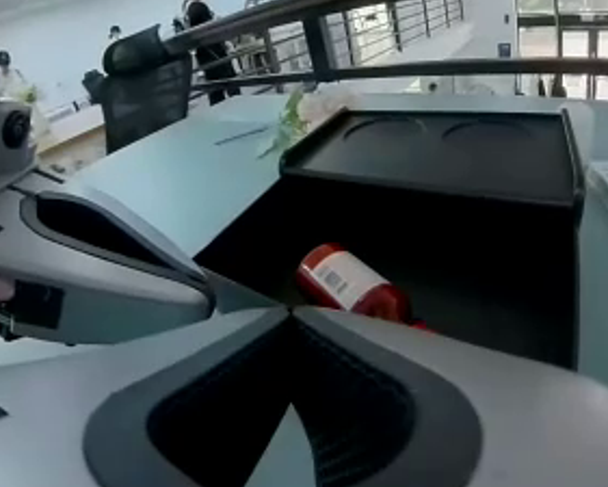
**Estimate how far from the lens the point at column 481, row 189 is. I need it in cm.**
21.0 centimeters

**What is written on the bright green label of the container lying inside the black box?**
The label on that container is mostly white, not bright green.

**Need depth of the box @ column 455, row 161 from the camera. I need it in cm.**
24.2 centimeters

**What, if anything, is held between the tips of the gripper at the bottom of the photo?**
Nothing

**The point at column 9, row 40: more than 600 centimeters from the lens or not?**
no

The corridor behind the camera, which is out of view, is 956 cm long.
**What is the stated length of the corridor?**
956 cm

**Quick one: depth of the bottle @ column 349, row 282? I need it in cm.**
20.3 centimeters

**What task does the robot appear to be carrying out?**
Placing an item in, or removing it from, a box

